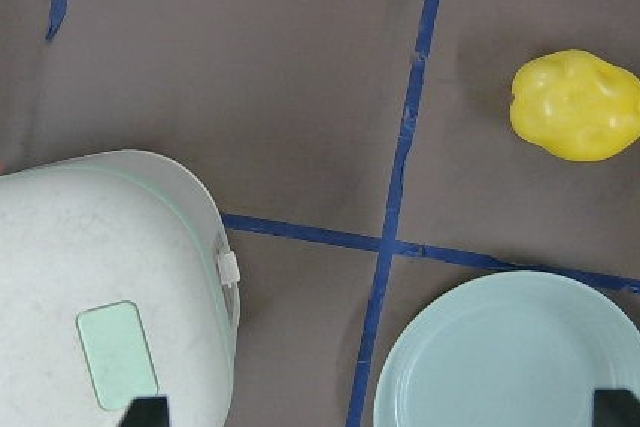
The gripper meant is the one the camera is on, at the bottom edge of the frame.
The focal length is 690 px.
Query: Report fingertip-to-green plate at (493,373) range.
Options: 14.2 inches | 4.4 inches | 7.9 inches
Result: 14.2 inches
